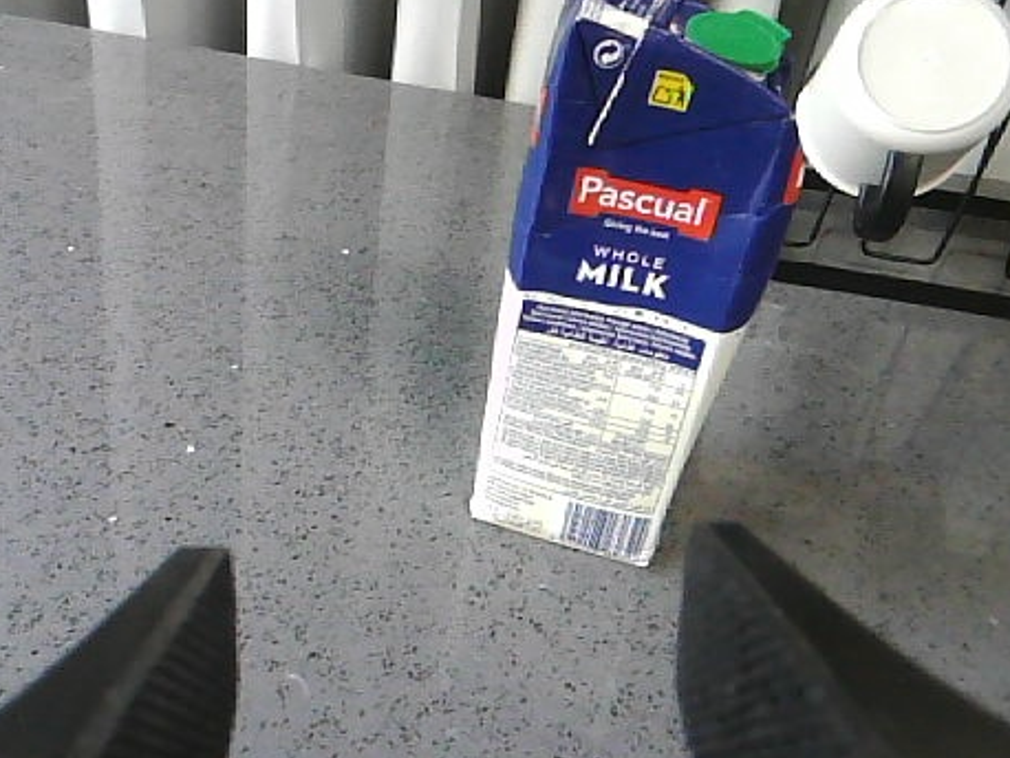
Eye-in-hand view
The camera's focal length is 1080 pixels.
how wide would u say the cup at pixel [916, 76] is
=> 0.118m
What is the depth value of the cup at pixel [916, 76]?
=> 0.519m
